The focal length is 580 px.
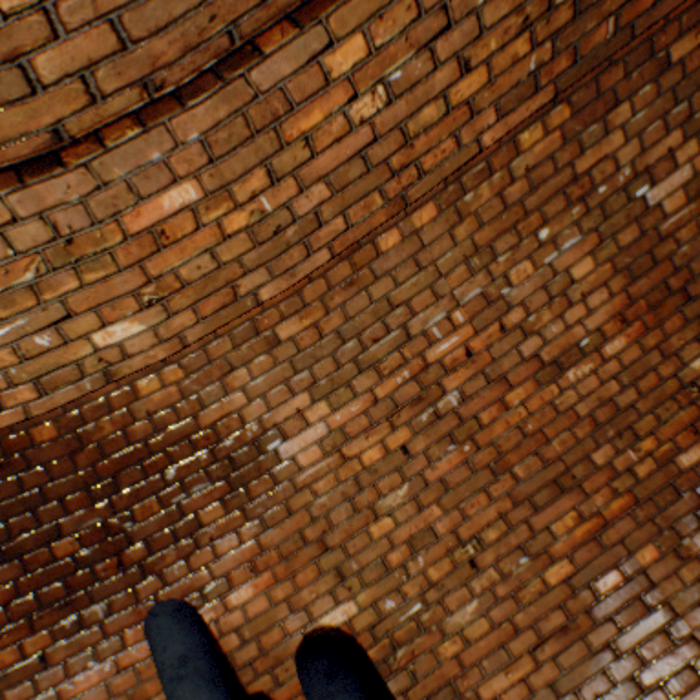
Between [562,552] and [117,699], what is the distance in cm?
229

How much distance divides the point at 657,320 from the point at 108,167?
2.61 meters

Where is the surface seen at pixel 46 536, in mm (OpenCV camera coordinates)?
(-1253, 782, 2518)

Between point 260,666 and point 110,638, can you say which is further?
point 260,666

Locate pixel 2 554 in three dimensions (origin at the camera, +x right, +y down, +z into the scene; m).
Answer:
(-1.40, 0.84, 2.46)

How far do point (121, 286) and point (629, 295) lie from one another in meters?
2.36

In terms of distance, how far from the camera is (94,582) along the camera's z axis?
2672 mm

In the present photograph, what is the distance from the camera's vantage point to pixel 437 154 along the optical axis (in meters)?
2.11

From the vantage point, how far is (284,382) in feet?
8.69

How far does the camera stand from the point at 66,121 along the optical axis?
1.56 m

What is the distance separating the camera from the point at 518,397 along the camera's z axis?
2.97 meters

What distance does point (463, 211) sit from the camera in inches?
98.2

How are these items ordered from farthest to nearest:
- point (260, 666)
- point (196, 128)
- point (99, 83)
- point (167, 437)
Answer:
point (260, 666), point (167, 437), point (196, 128), point (99, 83)

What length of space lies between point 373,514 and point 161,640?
44.6 inches

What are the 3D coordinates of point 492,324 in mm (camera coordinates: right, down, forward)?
(708, -122, 2825)

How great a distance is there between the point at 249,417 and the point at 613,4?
2.13 meters

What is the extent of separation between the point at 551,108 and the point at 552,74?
0.90 feet

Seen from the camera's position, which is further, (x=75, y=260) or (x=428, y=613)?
(x=428, y=613)

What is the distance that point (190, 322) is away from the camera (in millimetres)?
2142

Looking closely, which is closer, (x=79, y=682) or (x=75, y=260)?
(x=75, y=260)

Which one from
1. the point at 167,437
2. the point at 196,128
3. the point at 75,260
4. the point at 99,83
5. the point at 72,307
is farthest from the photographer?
the point at 167,437

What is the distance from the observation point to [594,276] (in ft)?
9.27

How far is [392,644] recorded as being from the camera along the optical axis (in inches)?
119
